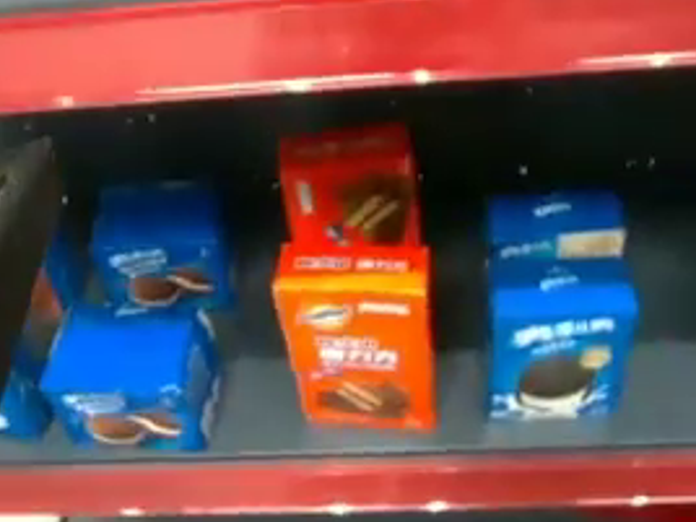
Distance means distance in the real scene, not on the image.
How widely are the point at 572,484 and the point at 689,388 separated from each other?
0.12 m

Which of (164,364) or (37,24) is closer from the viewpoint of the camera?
(37,24)

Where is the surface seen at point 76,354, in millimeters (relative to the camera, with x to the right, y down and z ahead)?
(-203, 70, 635)

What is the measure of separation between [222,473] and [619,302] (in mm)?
337

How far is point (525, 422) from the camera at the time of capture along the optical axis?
0.69 metres

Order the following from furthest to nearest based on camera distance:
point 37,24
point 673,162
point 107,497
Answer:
1. point 673,162
2. point 107,497
3. point 37,24

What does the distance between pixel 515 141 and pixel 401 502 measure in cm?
35.9

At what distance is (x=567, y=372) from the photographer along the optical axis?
0.64 meters

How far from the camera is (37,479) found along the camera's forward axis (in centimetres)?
69.5

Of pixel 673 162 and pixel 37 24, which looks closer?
pixel 37 24

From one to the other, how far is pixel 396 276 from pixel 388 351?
7.3 cm

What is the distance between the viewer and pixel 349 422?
0.69 m

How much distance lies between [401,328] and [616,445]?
8.53 inches

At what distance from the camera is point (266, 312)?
2.517ft

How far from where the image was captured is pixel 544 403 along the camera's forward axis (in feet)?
2.22

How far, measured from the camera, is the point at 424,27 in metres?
0.35

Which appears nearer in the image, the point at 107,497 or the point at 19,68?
the point at 19,68

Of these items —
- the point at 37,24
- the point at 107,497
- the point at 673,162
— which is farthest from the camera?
the point at 673,162

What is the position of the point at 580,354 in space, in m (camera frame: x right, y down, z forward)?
(0.168, 0.068, 0.626)

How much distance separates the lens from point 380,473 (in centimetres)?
68.8

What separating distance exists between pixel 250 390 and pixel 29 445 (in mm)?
185

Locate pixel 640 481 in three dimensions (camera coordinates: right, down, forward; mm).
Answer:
(231, 175, 687)

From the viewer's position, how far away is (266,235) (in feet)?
2.69
